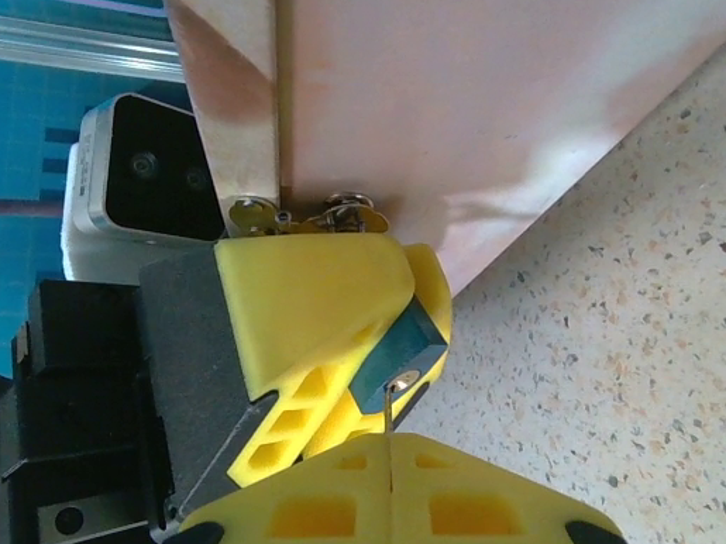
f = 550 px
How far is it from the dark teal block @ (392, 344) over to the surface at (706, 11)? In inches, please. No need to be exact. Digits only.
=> 3
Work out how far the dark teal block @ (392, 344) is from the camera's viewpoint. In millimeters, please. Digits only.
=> 113
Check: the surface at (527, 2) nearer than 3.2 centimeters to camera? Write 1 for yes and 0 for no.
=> 0
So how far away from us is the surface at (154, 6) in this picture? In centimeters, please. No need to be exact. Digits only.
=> 71
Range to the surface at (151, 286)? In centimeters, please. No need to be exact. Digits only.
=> 13
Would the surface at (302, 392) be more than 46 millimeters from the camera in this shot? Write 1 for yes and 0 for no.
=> 1
